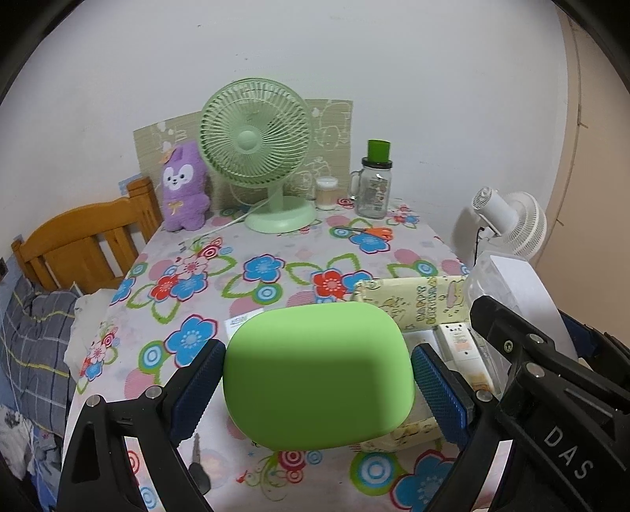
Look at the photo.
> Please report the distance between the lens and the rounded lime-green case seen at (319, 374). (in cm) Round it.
10cm
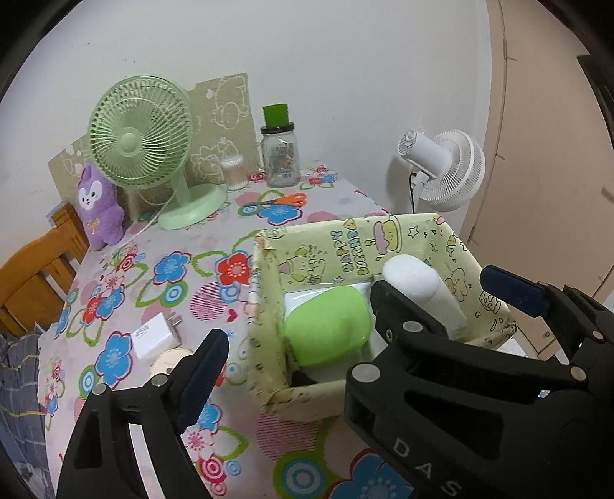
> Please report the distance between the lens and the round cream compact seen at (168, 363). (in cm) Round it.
22cm
